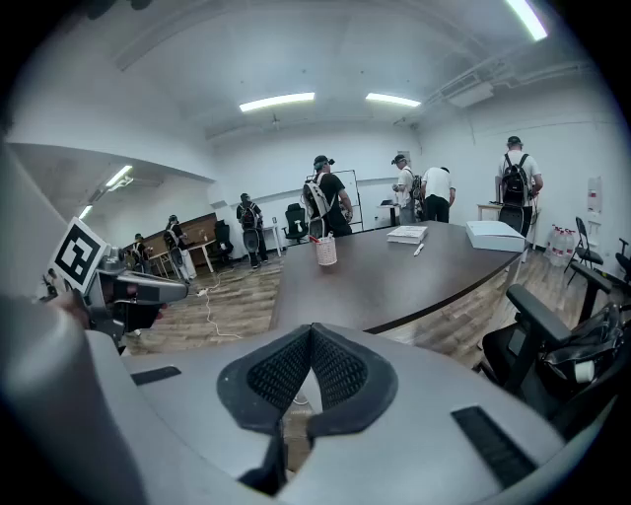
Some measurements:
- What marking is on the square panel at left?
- A black and white block pattern, like a fiducial tag
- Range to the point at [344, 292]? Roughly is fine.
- Approx. 0.4 meters
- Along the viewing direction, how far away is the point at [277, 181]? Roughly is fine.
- Approx. 3.4 meters
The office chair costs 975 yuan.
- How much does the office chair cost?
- 975 yuan
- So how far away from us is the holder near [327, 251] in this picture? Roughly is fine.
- Approx. 0.6 meters
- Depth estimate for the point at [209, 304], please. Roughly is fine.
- Approx. 1.8 meters
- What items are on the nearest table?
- A cup-like holder, a stack of papers or books, a white pen-like item and a white box
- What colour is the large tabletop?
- Dark brown
